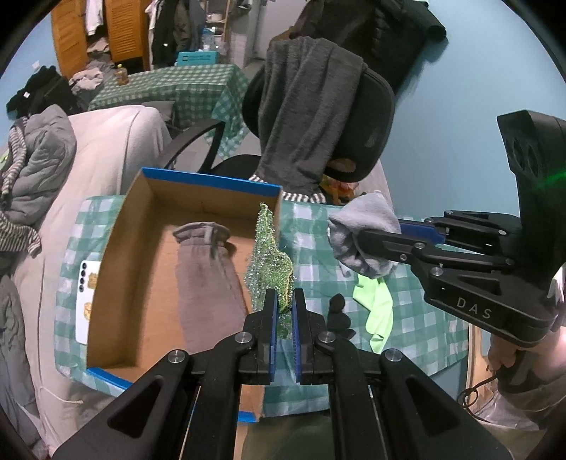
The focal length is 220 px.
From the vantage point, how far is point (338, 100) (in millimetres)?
489

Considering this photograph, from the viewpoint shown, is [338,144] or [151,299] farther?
[338,144]

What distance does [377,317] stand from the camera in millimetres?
357

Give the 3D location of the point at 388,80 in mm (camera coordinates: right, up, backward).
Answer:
(479, 712, -698)

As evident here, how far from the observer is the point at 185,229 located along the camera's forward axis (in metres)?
0.296

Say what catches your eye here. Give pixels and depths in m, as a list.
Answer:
- green sparkly cloth (270,262): 0.133 m
- lime cloth (379,306): 0.365 m
- box (209,182): 0.294 m

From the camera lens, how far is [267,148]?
0.666 m

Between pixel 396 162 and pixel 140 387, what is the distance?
1.040 meters

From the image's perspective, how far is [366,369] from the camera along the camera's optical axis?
6.4cm

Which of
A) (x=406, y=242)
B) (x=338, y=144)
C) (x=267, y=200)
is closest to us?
(x=406, y=242)

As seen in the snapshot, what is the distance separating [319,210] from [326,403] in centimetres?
36.4

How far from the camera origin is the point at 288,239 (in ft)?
1.282

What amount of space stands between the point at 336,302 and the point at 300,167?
473 millimetres

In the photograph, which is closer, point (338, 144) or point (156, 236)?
point (156, 236)

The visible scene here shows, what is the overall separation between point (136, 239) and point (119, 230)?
0.053m

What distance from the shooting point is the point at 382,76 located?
678 millimetres

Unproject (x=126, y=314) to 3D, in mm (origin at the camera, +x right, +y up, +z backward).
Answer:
(-250, -121, -267)

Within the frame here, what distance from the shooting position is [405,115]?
28.82 inches
